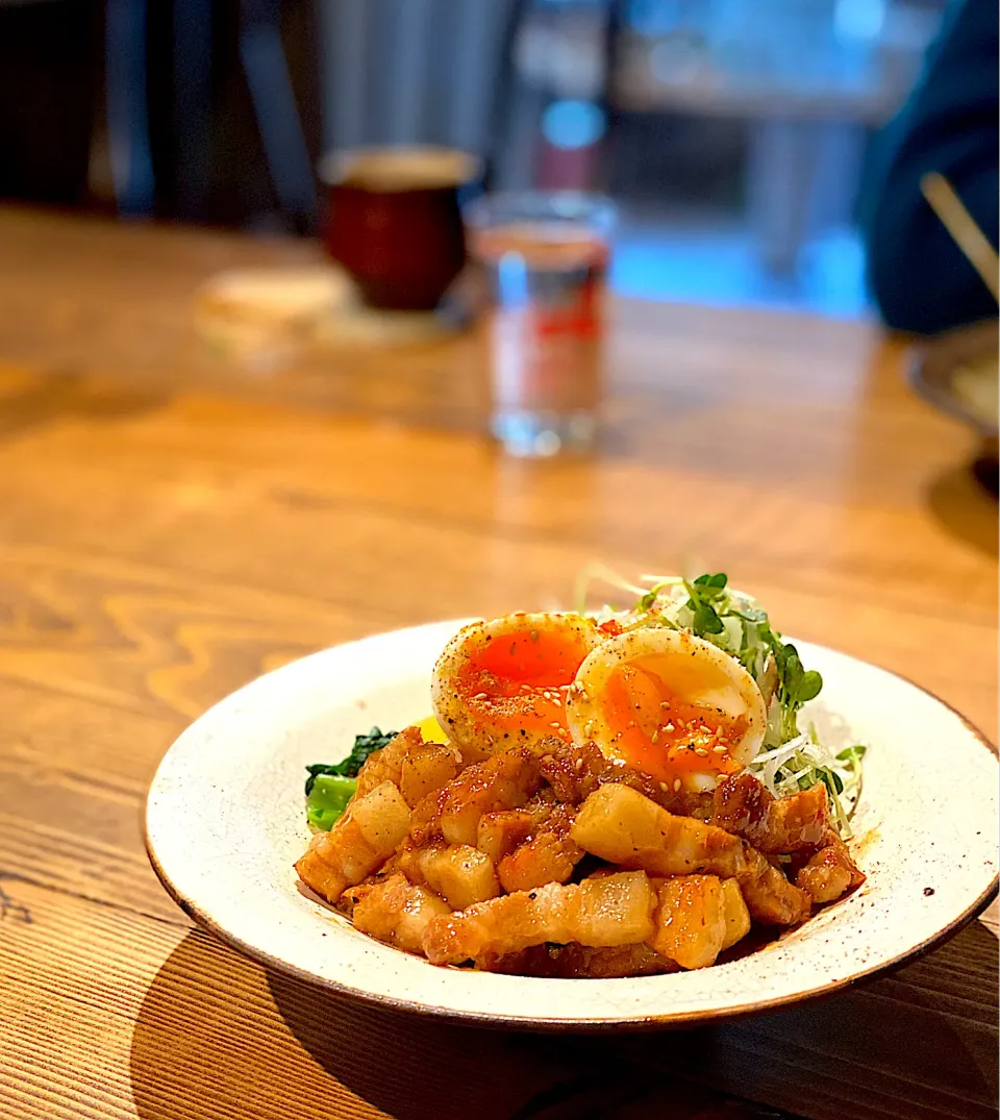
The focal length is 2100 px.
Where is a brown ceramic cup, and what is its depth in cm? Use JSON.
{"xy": [398, 221], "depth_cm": 117.4}
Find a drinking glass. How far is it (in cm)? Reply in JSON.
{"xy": [545, 315], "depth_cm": 99.7}
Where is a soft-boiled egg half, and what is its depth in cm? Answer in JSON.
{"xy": [669, 705], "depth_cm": 55.4}
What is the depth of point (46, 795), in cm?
65.5
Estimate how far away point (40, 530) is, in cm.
88.7
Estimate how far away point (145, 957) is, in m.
0.57
